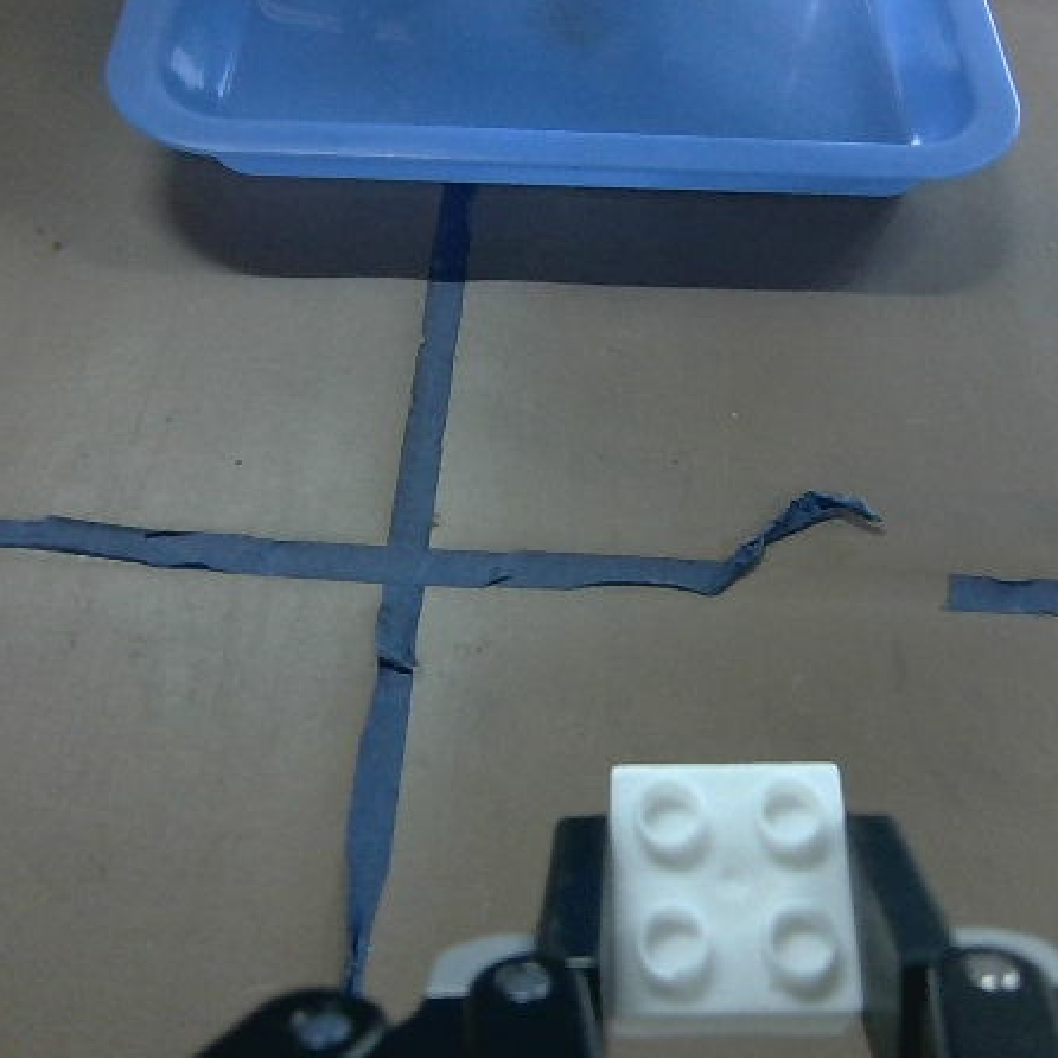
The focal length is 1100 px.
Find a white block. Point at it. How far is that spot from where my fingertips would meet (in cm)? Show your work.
Where the fingertips would meet: pixel (726, 886), depth: about 16.0 cm
White block: pixel (727, 921), depth: about 13.2 cm
Ahead = object depth - fingertip depth = 13.2 - 16.0 = -2.8 cm
Right of the fingertips: about -0.2 cm
Down from the fingertips: about -0.6 cm
Total distance = sqrt(ahead^2 + right^2 + down^2) = sqrt((-2.8)^2 + (-0.2)^2 + (-0.6)^2) = 2.9 cm
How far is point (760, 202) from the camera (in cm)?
34.4
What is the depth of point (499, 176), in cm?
31.5
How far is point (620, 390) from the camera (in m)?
0.302
